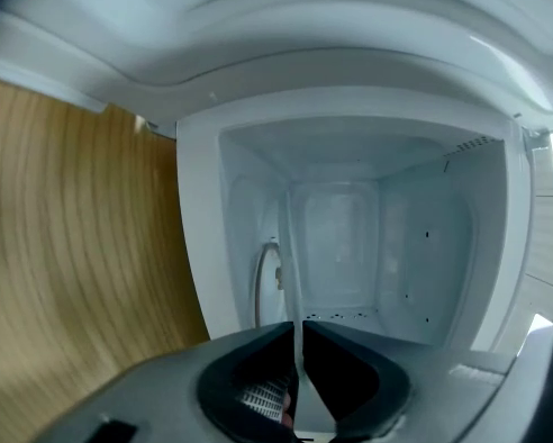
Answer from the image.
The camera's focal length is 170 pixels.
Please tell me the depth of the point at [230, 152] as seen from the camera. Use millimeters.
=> The depth is 86 mm.
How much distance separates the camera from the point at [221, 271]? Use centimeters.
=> It's about 8.2 cm away.
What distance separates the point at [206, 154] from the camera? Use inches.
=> Estimated at 3.0 in.
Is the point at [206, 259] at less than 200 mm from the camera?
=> Yep.
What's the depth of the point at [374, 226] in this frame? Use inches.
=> Estimated at 10.7 in.
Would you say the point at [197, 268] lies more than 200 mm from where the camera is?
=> Nope.
